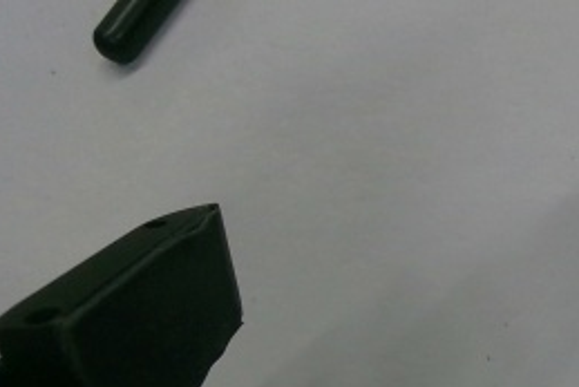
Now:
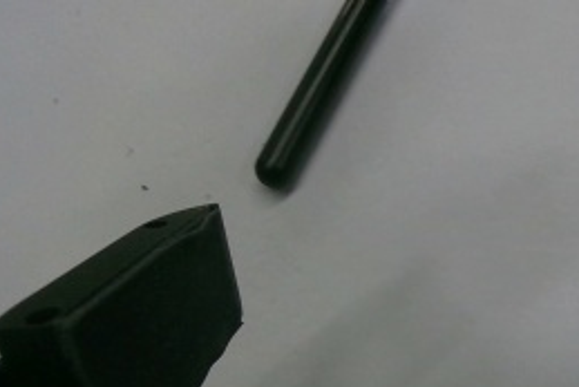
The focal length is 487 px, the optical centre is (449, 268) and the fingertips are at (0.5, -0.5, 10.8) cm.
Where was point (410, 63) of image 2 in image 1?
out of view
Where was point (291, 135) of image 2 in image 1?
[133, 8]
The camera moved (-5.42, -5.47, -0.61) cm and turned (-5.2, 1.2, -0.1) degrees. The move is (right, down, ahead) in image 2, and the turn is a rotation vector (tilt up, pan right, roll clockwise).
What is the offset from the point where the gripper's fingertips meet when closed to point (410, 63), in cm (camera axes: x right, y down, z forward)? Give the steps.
Match in image 1: out of view, so can't triangulate
Estimated depth: about 16.4 cm
Right of the camera = (x - centre x) * depth / focal length = (410 - 449) * 16.4 / 487 = -1.3 cm
Down from the camera = (y - centre y) * depth / focal length = (63 - 268) * 16.4 / 487 = -6.9 cm
Offset = (right, down, depth) - fingertips = (-1.3, -6.9, 16.4) - (0.5, -0.5, 10.8) = (-1.8, -6.4, 5.6) cm
Would closing now pinch that exact spot? no
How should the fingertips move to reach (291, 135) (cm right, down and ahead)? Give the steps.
Match in image 1: (133, 8)
Lens distortion: small
Without the rotation = (133, 8) rotated by (5.2, -1.2, 0.1) degrees = (101, -57)
Shift in y = -57 - 135 = -192 px
Pixels from centre = -57 - 268 = -325 px
Depth = (focal length * move down - pixels from centre * move ahead) / shift = (487 * (-5.47) - (-325) * (-0.61)) / (-192) = (-2663.89 - 198.25) / (-192) = -2862.14 / (-192) = 14.9 cm
Right of the camera = (x - centre x) * depth / focal length = (291 - 449) * 14.9 / 487 = -4.8 cm
Down from the camera = (y - centre y) * depth / focal length = (135 - 268) * 14.9 / 487 = -4.1 cm
Offset = (right, down, depth) - fingertips = (-4.8, -4.1, 14.9) - (0.5, -0.5, 10.8) = (-5.3, -3.6, 4.1) cm
Would closing now pinch that exact spot? no
